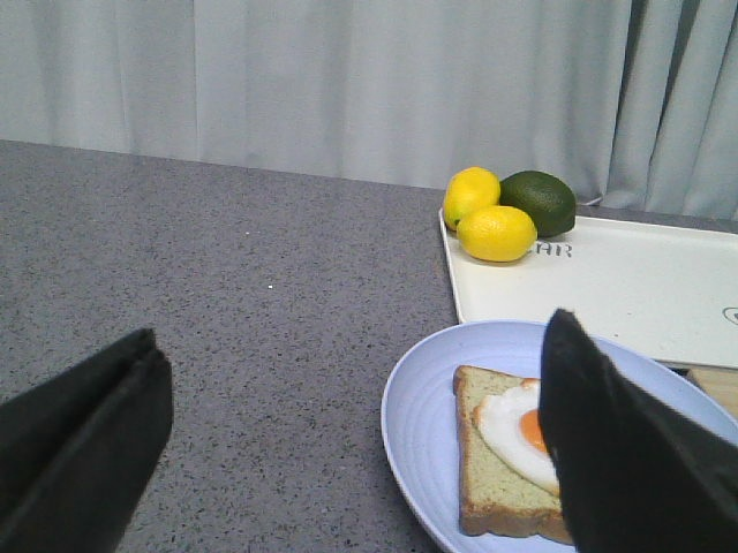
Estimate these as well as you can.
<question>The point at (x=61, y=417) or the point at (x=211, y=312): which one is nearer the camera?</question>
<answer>The point at (x=61, y=417).</answer>
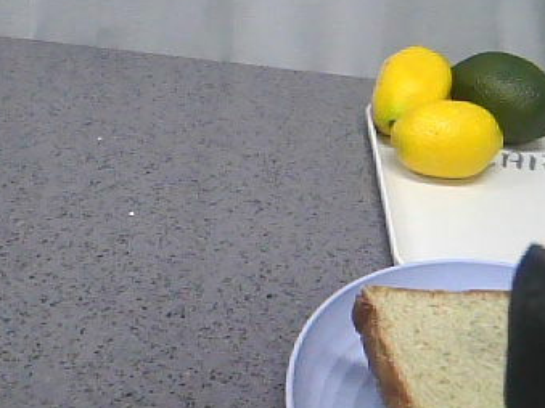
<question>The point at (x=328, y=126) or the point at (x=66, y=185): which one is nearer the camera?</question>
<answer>The point at (x=66, y=185).</answer>
